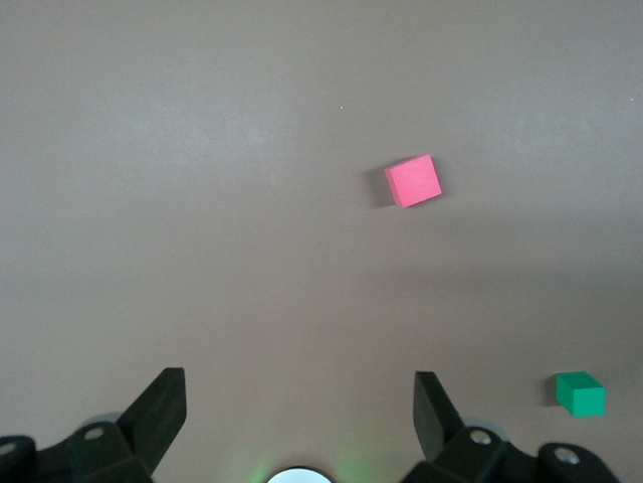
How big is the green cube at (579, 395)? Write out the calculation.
Actual span: about 7.3 cm
Opposite edges: (579, 371), (579, 417)
Span in the image = 417 - 371 = 46 px
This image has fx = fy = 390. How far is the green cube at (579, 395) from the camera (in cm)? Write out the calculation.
Depth = focal length * actual span / span in the image = 390 * 7.3 / 46 = 61.9 cm
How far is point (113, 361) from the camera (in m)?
0.682
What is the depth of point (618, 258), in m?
0.624
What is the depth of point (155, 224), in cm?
63.4
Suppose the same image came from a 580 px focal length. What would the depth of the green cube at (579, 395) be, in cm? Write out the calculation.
Depth = focal length * actual span / span in the image = 580 * 7.3 / 46 = 92.0 cm
